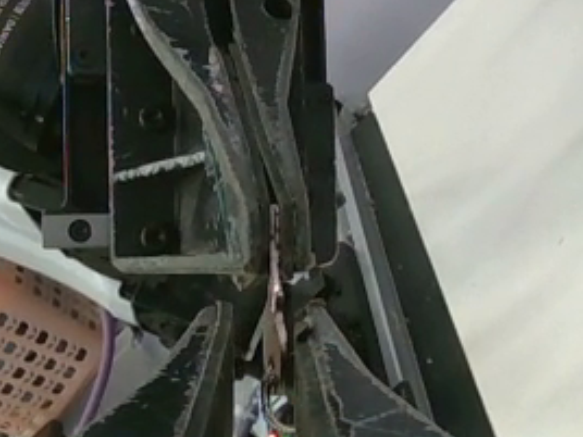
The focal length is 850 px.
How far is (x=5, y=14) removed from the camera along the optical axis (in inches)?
11.19

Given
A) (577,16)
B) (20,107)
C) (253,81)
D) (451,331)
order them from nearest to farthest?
(253,81), (20,107), (451,331), (577,16)

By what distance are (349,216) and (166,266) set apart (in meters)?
0.45

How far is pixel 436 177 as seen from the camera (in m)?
0.58

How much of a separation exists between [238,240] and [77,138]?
0.09 m

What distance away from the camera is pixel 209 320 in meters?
0.13

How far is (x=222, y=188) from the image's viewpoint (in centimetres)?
16.4

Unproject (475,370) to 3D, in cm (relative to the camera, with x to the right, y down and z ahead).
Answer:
(9.8, 8.2, 45.7)

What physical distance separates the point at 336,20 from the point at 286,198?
2.037ft

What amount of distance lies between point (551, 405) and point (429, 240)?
0.17 m

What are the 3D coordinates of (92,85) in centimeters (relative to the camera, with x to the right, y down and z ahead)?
(-5.2, -3.5, 22.1)

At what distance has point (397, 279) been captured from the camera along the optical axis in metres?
0.56

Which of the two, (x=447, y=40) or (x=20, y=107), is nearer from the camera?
(x=20, y=107)

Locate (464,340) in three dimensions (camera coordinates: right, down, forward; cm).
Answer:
(9.6, 6.8, 47.5)

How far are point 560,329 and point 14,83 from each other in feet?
0.93

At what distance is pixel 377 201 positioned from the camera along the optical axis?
63.2cm

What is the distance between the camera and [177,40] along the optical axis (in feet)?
0.61

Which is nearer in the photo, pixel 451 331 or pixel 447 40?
pixel 451 331

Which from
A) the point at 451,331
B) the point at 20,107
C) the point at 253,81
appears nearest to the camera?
the point at 253,81

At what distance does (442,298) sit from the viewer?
512 mm

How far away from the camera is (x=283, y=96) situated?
0.18 meters

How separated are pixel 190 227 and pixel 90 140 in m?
0.05

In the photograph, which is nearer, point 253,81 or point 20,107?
point 253,81
